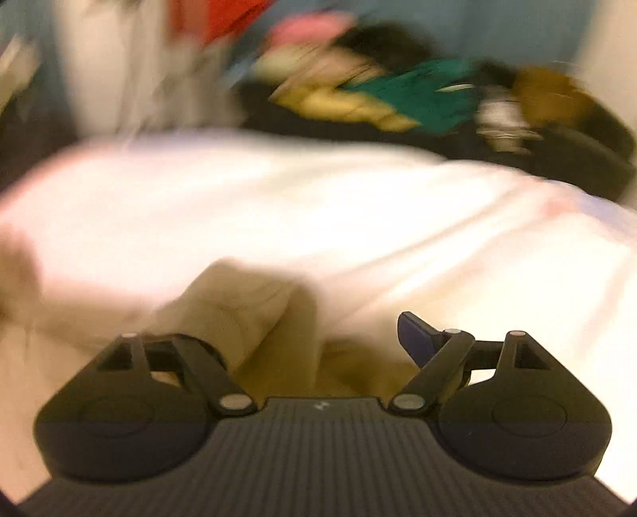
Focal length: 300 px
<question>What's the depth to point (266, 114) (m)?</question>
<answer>0.653 m.</answer>
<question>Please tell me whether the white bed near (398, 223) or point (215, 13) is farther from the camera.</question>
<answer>Point (215, 13).</answer>
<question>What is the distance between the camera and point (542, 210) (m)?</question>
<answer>0.255 m.</answer>
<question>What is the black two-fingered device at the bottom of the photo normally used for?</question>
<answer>Gripping and picking up objects</answer>
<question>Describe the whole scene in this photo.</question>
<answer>A black gripper is at the bottom of the view, in front of a pale, bed-like surface with a crumpled tan cloth on it. Behind that is a heap of what look like clothes or fabrics in several colours, including green, yellow and pink, against a bluish backdrop.</answer>
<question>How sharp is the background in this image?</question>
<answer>The background is blurry, with little fine detail visible.</answer>
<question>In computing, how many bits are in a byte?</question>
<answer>Eight bits</answer>
